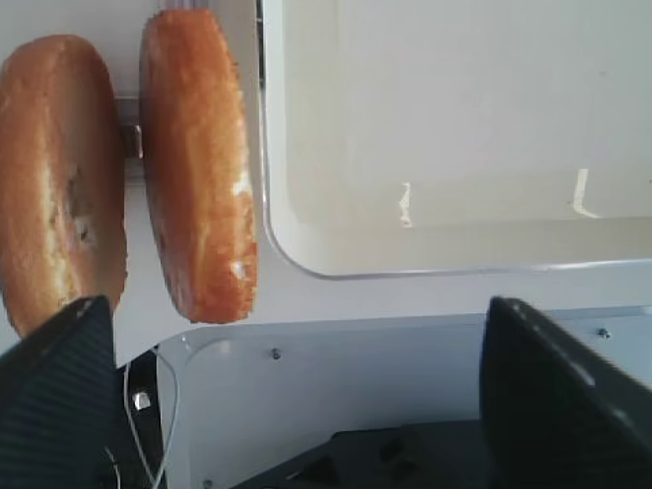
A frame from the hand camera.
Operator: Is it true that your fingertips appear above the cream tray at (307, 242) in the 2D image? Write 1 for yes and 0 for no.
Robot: 0
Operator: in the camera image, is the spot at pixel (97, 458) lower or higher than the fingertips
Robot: lower
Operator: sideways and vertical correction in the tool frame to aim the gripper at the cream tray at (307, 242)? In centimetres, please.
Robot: 0.6 cm right; 5.5 cm down
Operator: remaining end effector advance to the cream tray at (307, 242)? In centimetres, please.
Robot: 13.7 cm
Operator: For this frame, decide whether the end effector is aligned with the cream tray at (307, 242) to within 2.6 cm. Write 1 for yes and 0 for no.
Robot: 0
